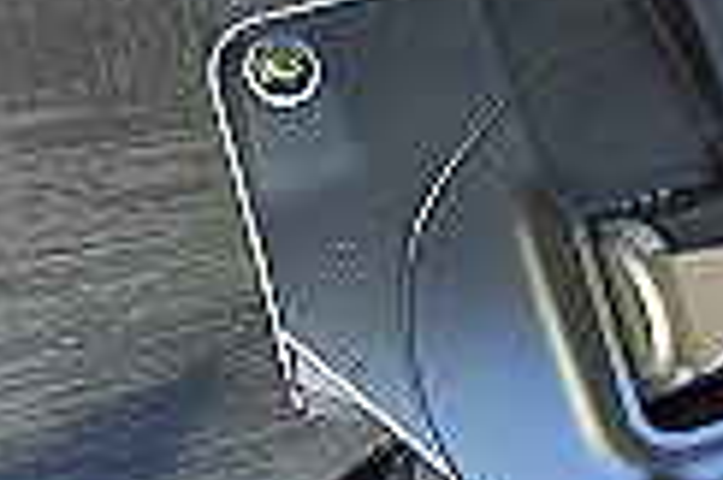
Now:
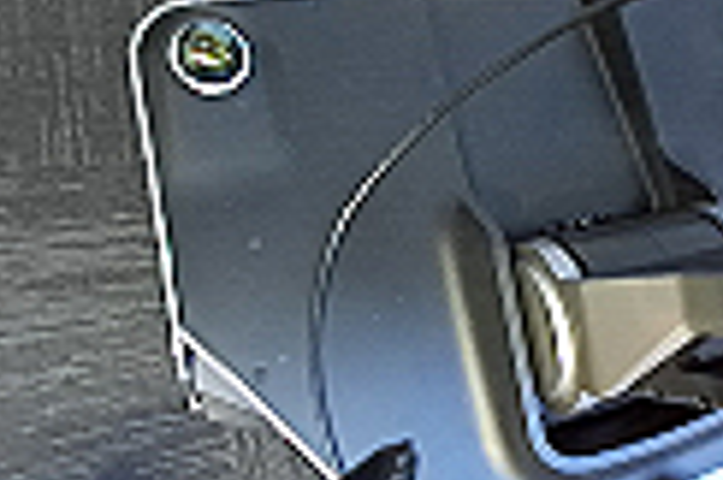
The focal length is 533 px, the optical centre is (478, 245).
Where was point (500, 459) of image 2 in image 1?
[597, 438]
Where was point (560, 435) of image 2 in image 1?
[657, 411]
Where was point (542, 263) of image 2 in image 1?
[624, 241]
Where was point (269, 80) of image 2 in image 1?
[339, 87]
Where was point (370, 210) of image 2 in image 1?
[447, 203]
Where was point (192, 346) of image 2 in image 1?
[294, 346]
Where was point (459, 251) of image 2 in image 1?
[537, 236]
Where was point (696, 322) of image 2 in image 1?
out of view
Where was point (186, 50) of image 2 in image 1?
[261, 67]
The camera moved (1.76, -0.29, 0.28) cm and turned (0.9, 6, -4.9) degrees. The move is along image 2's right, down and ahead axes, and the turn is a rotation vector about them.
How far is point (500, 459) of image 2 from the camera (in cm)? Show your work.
Match in image 1: (597, 438)
Lens distortion: small
Without the rotation = (597, 438) rotated by (-0.9, -6, 4.9) degrees = (523, 451)
Parallax in x = 523 - 500 = 23 px
Pixels from centre = 523 - 478 = 45 px
Depth = (focal length × move right - pixels from centre × move ahead) / parallax = (533 × 1.76 - 45 × 0.28) / 23 = (938.08 - 12.6) / 23 = 925.48 / 23 = 40.2 cm
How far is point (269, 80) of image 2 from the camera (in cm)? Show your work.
Match in image 1: (339, 87)
Lens distortion: small
Without the rotation = (339, 87) rotated by (-0.9, -6, 4.9) degrees = (293, 77)
Parallax in x = 293 - 269 = 24 px
Pixels from centre = 293 - 478 = -185 px
Depth = (focal length × move right - pixels from centre × move ahead) / parallax = (533 × 1.76 - (-185) × 0.28) / 24 = (938.08 - (-51.8)) / 24 = 989.88 / 24 = 41.2 cm
